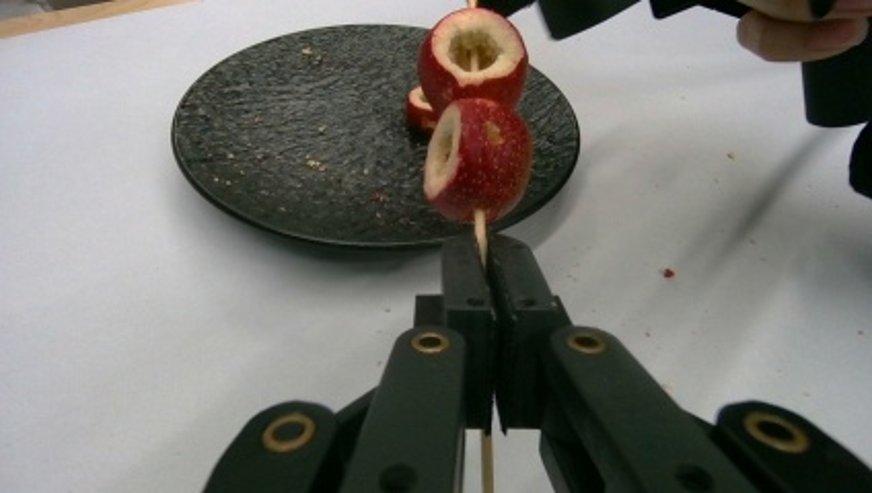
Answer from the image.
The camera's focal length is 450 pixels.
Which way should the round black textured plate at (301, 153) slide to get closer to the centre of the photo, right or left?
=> right
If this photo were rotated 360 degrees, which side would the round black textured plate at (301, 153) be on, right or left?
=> left
